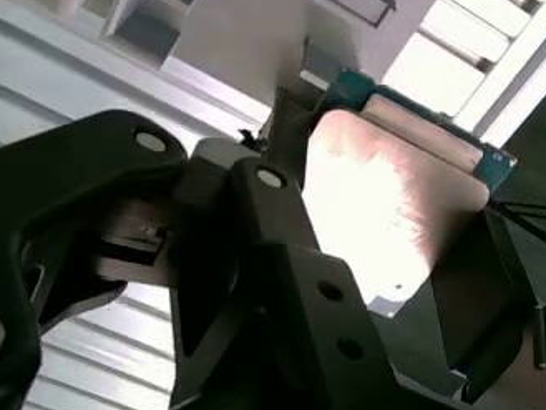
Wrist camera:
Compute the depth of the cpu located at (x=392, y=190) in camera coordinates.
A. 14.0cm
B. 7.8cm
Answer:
A
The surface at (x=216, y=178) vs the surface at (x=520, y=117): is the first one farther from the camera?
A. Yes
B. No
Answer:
B
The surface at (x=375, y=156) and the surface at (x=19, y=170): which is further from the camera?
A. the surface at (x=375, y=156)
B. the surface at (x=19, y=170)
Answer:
A
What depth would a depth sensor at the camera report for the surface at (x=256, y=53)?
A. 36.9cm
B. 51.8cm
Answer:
A
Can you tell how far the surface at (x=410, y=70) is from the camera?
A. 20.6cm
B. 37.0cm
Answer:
B
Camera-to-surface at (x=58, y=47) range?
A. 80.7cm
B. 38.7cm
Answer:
B
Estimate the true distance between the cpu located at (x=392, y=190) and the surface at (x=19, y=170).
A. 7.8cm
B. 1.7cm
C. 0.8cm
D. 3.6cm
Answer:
A
